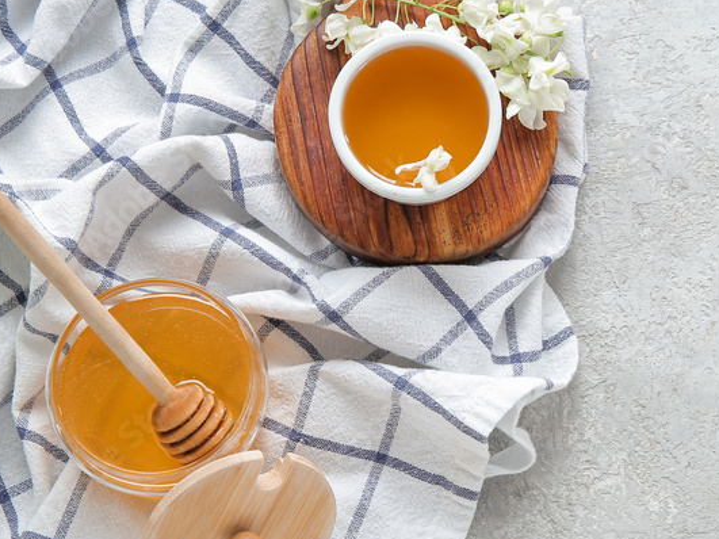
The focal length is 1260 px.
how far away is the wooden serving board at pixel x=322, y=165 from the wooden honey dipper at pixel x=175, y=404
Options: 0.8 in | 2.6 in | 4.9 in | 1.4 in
4.9 in
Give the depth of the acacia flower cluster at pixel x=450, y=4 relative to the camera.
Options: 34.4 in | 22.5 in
22.5 in
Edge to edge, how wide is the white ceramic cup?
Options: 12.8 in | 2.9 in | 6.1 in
2.9 in
